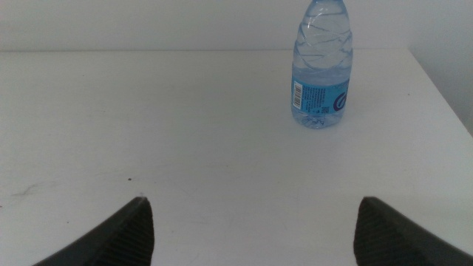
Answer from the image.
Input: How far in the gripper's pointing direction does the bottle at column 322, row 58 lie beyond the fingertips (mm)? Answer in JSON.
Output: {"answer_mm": 259}
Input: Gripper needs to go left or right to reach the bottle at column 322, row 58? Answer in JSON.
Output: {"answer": "right"}
